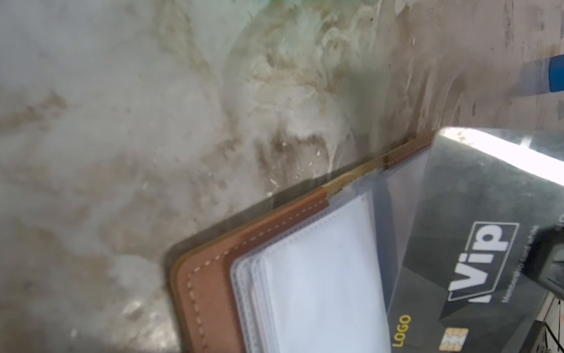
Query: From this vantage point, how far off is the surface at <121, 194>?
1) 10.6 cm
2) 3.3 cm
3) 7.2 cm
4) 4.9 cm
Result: 3
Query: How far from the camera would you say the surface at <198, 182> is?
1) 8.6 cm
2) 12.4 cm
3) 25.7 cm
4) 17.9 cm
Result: 1
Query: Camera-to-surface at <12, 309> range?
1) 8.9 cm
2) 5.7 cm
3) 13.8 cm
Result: 2
